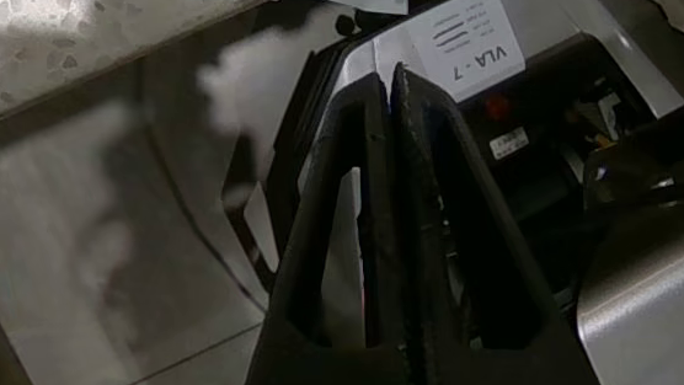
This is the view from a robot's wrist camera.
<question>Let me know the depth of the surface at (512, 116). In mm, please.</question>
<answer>811 millimetres</answer>
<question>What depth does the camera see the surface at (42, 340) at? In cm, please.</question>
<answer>108.1 centimetres</answer>
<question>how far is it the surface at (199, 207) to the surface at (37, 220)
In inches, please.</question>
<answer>8.3 inches</answer>
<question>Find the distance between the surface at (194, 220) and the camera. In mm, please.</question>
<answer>1094 millimetres</answer>
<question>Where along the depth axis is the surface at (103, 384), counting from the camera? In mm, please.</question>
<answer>1117 millimetres</answer>
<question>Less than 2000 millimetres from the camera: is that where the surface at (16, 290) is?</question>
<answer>yep</answer>
